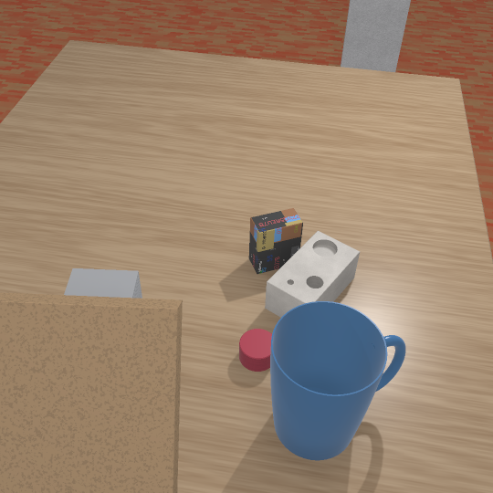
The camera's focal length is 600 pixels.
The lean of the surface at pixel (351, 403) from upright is 2°.
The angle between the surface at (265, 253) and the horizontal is 90°.
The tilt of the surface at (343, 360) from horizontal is 85°.
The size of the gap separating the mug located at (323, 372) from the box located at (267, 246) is 16 cm.
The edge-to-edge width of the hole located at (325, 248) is 3 cm.
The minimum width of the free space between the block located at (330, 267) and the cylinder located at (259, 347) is 4 cm.
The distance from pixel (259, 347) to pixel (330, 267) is 13 cm.
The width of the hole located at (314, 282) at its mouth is 2 cm.
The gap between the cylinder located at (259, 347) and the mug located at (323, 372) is 3 cm.
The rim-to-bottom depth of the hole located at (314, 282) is 2 cm.
